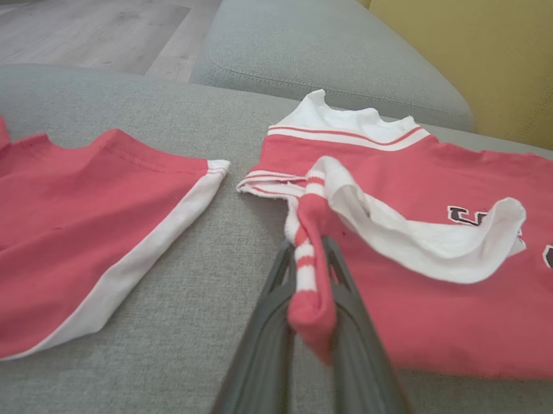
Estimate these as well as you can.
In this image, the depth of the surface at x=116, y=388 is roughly 0.124 m.
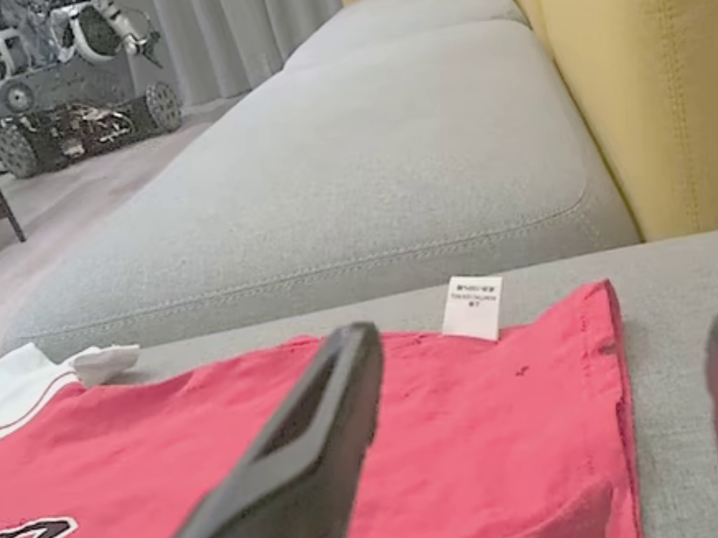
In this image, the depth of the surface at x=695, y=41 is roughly 0.518 m.
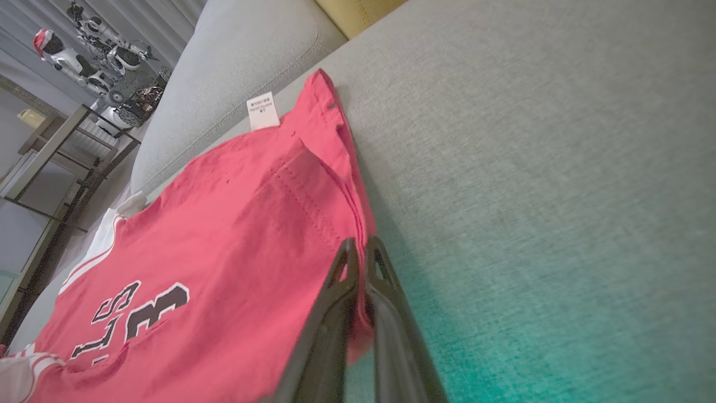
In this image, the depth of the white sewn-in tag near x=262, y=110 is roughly 0.247 m.
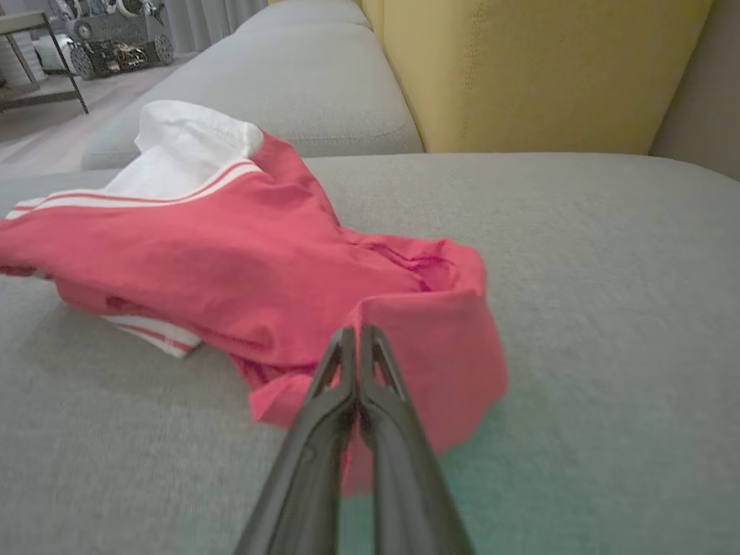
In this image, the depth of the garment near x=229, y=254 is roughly 0.158 m.
